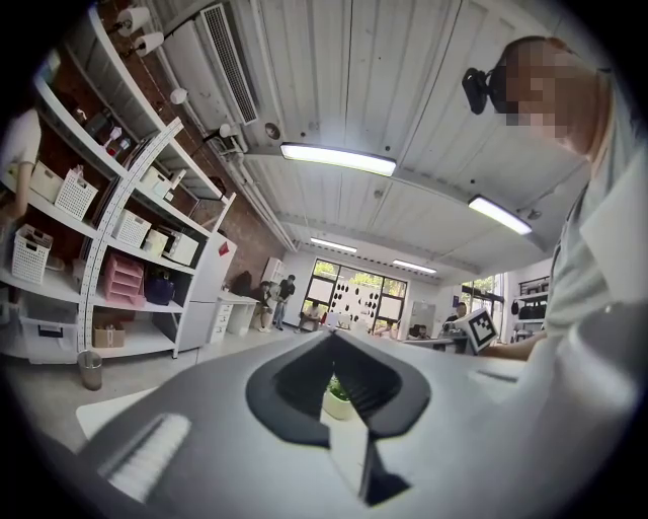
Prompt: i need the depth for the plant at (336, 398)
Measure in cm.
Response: ~45.6 cm.

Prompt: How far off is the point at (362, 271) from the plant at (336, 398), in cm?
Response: ~490.9 cm.

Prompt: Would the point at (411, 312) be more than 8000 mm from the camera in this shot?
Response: No.

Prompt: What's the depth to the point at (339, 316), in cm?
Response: ~467.9 cm.

